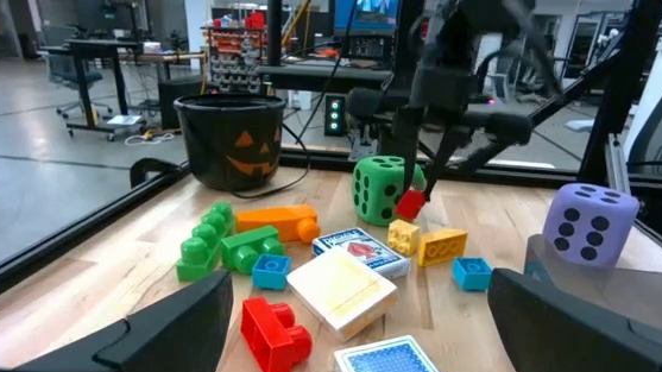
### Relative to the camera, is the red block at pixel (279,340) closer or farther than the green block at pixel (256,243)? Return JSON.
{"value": "closer"}

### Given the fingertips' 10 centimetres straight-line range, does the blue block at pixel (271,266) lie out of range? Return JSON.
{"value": true}

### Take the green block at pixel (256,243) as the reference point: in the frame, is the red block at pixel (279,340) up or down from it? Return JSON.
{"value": "down"}

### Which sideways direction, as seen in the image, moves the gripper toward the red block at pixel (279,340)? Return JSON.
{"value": "left"}

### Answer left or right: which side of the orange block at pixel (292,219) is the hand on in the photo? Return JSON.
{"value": "right"}

